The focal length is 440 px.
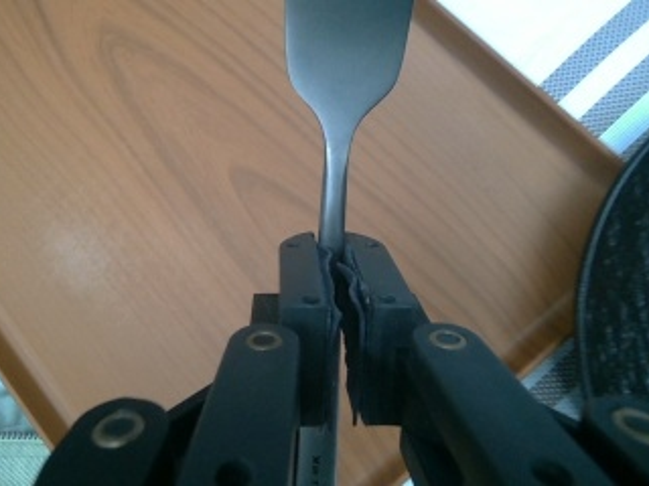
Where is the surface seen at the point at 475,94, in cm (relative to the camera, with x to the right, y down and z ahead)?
(6.8, -6.8, 20.6)

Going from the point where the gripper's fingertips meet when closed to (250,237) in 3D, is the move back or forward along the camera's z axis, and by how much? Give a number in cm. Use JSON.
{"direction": "forward", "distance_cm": 9.5}

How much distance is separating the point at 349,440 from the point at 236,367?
14.9 centimetres

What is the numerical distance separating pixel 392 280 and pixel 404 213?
0.12 m

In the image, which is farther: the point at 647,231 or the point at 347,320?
the point at 647,231

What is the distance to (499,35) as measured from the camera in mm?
210

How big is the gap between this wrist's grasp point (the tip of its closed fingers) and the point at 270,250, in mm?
97

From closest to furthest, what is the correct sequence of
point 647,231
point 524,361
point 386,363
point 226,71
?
1. point 386,363
2. point 647,231
3. point 524,361
4. point 226,71

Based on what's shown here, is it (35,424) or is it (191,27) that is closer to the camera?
(35,424)

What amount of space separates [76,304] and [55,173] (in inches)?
2.76

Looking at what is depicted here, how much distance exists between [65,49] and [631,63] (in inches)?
10.86

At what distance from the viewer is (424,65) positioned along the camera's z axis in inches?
8.25

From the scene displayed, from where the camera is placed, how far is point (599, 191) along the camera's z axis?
19.7 centimetres

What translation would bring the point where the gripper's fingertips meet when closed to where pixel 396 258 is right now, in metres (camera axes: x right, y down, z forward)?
(0.032, 0.000, 0.089)

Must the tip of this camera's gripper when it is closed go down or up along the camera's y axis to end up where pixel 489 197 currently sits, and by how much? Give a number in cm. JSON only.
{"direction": "up", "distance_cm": 2.7}

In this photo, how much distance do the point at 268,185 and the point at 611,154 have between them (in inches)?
5.72

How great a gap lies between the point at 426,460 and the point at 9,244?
23.5 cm

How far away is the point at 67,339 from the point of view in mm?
209

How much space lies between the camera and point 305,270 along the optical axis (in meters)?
0.09

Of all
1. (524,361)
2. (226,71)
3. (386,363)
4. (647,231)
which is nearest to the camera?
(386,363)

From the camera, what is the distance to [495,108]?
205 millimetres

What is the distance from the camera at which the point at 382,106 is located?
209 mm

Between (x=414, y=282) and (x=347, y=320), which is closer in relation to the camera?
(x=347, y=320)

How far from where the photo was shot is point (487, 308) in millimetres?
196

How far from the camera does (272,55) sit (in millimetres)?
216

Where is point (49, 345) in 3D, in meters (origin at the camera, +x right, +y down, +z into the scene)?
(-0.137, 0.051, 0.209)

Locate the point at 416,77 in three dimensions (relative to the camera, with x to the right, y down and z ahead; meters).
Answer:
(0.043, -0.077, 0.209)
